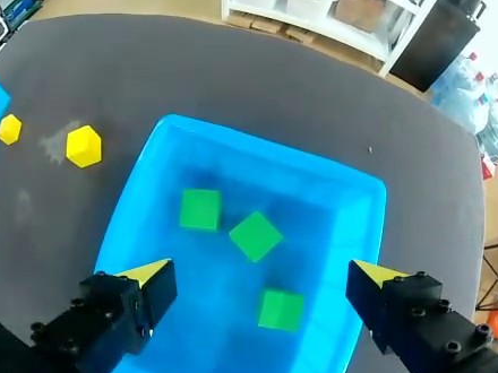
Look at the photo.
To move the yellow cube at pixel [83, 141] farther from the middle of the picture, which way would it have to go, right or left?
left
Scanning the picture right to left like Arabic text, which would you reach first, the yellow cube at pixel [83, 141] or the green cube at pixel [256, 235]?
the green cube
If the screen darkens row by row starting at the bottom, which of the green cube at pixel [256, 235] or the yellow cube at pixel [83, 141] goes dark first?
the green cube
